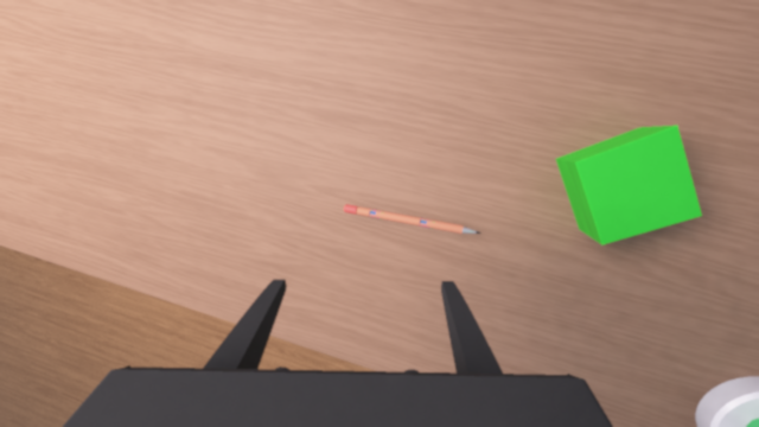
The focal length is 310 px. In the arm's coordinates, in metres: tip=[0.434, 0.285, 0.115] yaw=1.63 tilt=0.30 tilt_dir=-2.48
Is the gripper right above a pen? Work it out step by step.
Pen: pixel (408, 220)
Going straight down, the gripper lands at: (408, 203)
Error right in the picture ~ 0.002 m
Error up in the picture ~ -0.016 m
Picture right, in the arm's axes = (cos(yaw), sin(yaw)) = (cos(1.63), sin(1.63)) = (-0.059, 0.998)
Picture up, in the arm's axes = (-sin(yaw), cos(yaw)) = (-0.998, -0.059)
Move = error right * picture right + error up * picture up = 0.002 * (-0.059, 0.998) + (-0.016) * (-0.998, -0.059) = (0.016, 0.003) m
Goal = tip + move = (0.434, 0.285) + (0.016, 0.003) = (0.450, 0.288) m
Distance to move = sqrt(0.016**2 + 0.003**2) = 0.016 m
Lined up (within 0.02 m)? 0.016 < 0.02, so yes
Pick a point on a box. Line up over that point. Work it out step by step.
Box: pixel (630, 184)
Going straight down, the gripper lands at: (408, 203)
Error right in the picture ~ 0.171 m
Error up in the picture ~ 0.030 m
Picture right, in the arm's axes = (cos(yaw), sin(yaw)) = (cos(1.63), sin(1.63)) = (-0.059, 0.998)
Picture up, in the arm's axes = (-sin(yaw), cos(yaw)) = (-0.998, -0.059)
Move = error right * picture right + error up * picture up = 0.171 * (-0.059, 0.998) + 0.030 * (-0.998, -0.059) = (-0.040, 0.169) m
Goal = tip + move = (0.434, 0.285) + (-0.040, 0.169) = (0.394, 0.454) m
Distance to move = sqrt((-0.040)**2 + 0.169**2) = 0.174 m
Already lined up (within 0.02 m)? 0.174 >= 0.02, so no
